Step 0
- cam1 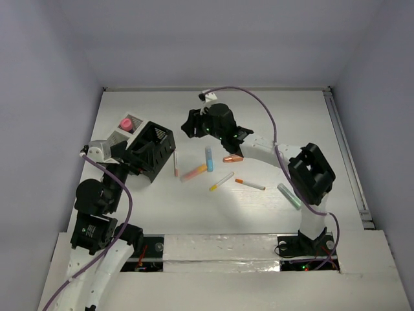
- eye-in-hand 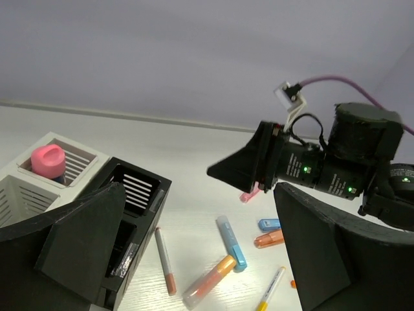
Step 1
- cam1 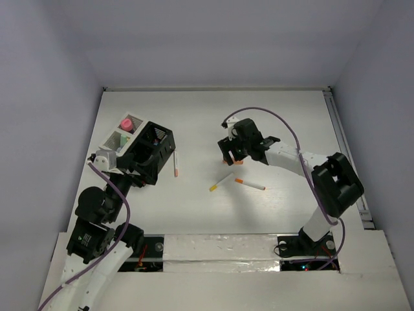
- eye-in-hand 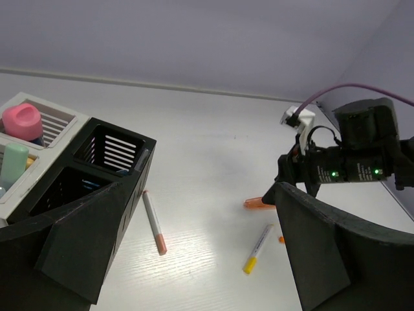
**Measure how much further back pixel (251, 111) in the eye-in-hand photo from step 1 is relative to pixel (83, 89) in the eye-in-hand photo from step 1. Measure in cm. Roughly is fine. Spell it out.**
nineteen centimetres

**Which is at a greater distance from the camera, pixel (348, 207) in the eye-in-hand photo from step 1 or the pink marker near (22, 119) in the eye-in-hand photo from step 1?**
pixel (348, 207) in the eye-in-hand photo from step 1

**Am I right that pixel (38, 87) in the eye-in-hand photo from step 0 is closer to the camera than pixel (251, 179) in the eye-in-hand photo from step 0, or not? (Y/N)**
N

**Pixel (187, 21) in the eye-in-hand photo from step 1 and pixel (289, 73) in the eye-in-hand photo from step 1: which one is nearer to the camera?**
pixel (187, 21) in the eye-in-hand photo from step 1

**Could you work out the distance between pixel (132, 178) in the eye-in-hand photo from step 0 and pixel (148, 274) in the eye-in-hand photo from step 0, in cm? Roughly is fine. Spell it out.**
seventeen centimetres

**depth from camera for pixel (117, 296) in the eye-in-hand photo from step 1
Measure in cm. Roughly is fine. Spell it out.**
thirty-six centimetres

